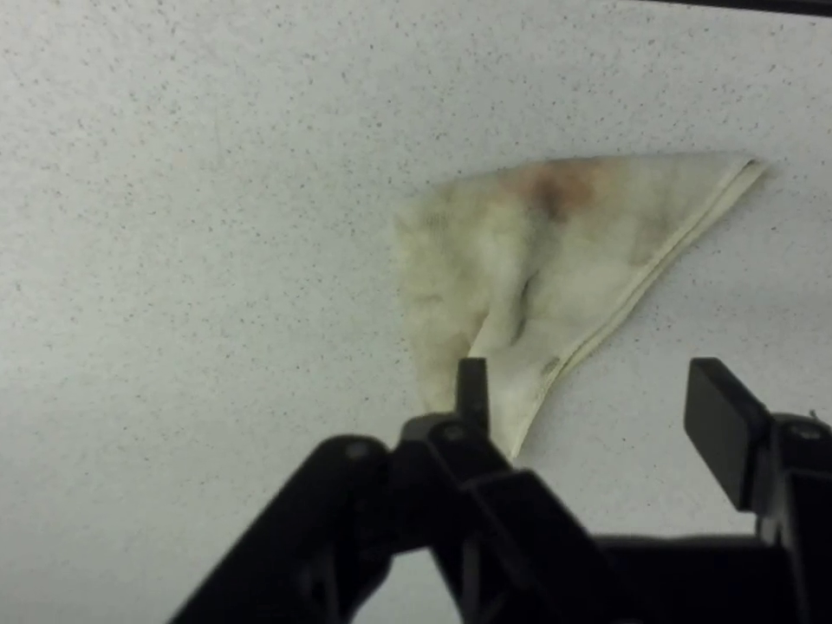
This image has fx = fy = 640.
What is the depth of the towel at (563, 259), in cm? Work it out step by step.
Real span ≈ 13.0 cm
Opposite edges: (469, 178), (627, 315)
Apparent span = √((627 - 469)² + (315 - 178)²) = 209 px
Distance from the camera = focal length × real span / apparent span = 640 × 13.0 / 209 = 39.8 cm
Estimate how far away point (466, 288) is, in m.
0.387
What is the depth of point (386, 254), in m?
0.376
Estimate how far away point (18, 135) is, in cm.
34.0
